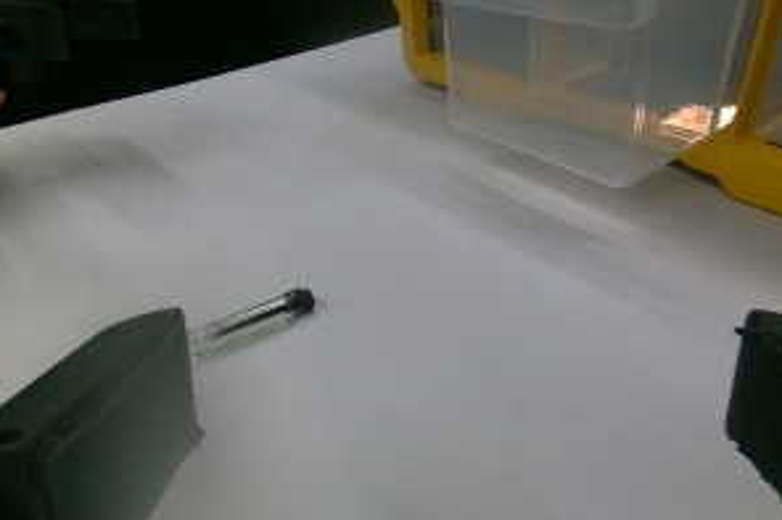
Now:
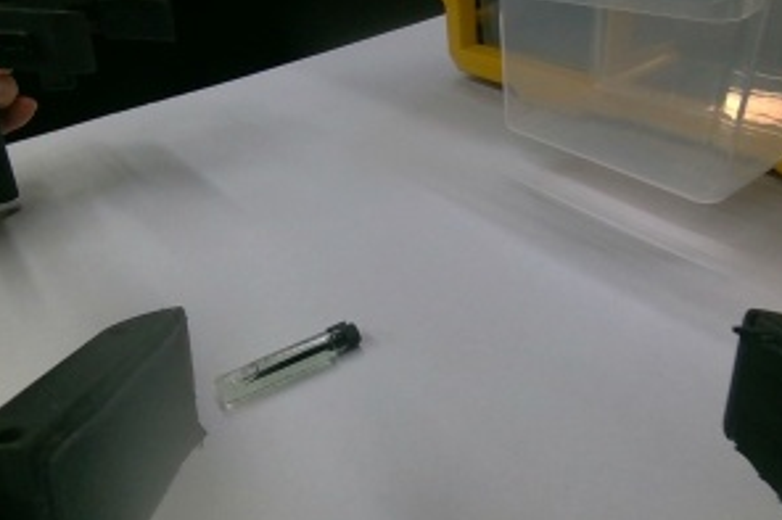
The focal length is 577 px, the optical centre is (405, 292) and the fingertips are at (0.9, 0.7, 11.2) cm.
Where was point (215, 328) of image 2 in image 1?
[181, 297]
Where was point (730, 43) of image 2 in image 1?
[630, 49]
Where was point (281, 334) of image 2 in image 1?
[243, 300]
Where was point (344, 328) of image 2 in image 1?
[300, 293]
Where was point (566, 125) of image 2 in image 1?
[506, 124]
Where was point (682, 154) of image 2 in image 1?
[598, 146]
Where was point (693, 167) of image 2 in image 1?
[610, 159]
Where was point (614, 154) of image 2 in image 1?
[544, 148]
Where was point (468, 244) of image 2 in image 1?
[416, 225]
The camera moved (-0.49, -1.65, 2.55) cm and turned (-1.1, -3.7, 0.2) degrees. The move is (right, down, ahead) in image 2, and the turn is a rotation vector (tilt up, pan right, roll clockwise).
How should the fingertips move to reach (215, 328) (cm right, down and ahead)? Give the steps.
Match in image 1: (181, 297)
Lens distortion: small
Corrected for the turn = (181, 297) rotated by (1.1, 3.7, -0.2) degrees = (223, 287)
Disparity in y = 287 − 328 = -41 px
Pixels from centre = 287 − 292 = -5 px
Depth = (focal length × move down − pixels from centre × move ahead) / disparity = (577 × (-1.65) − (-5) × 2.55) / (-41) = (-952.05 − (-12.75)) / (-41) = -939.3 / (-41) = 22.9 cm
Right of the camera = (x − centre x) × depth / focal length = (215 − 405) × 22.9 / 577 = -7.5 cm
Down from the camera = (y − centre y) × depth / focal length = (328 − 292) × 22.9 / 577 = 1.4 cm
Offset = (right, down, depth) − fingertips = (-7.5, 1.4, 22.9) − (0.9, 0.7, 11.2) = (-8.4, 0.7, 11.7) cm
Is that point where the fingertips would close? no
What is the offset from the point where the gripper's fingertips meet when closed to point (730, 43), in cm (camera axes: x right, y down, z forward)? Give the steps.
Match in image 1: (630, 49)
Lens distortion: small
Corrected for the turn = (630, 49) rotated by (1.1, 3.7, -0.2) degrees = (675, 28)
Disparity in x = 675 − 730 = -55 px
Pixels from centre = 675 − 405 = 270 px
Depth = (focal length × move right − pixels from centre × move ahead) / disparity = (577 × (-0.49) − 270 × 2.55) / (-55) = (-282.73 − 688.5) / (-55) = -971.23 / (-55) = 17.7 cm
Right of the camera = (x − centre x) × depth / focal length = (730 − 405) × 17.7 / 577 = 10.0 cm
Down from the camera = (y − centre y) × depth / focal length = (43 − 292) × 17.7 / 577 = -7.6 cm
Offset = (right, down, depth) − fingertips = (10.0, -7.6, 17.7) − (0.9, 0.7, 11.2) = (9.1, -8.3, 6.5) cm
Is that point where the fingertips would close? no
